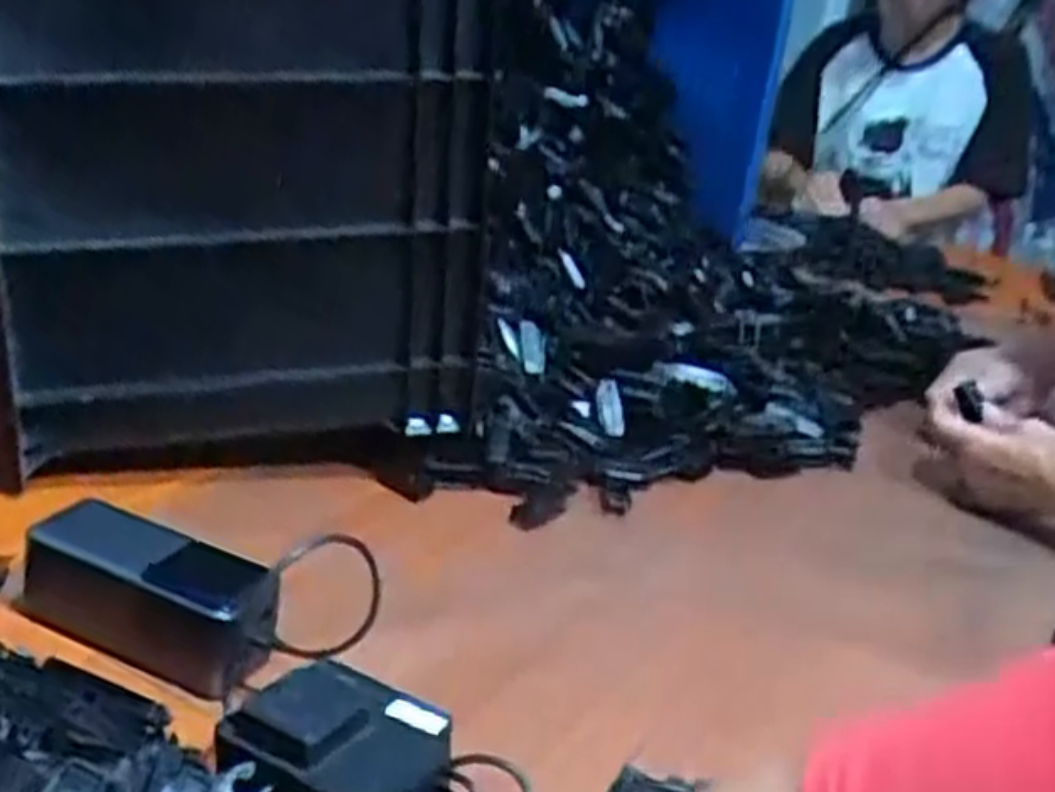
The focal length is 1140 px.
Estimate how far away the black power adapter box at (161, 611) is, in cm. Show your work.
Edges: (25, 554), (265, 651)
Real size: about 13.1 cm
Size in the image = sqrt((265 - 25)^2 + (651 - 554)^2) = 259 px
Depth = focal length * real size / size in the image = 1140 * 13.1 / 259 = 57.7 cm
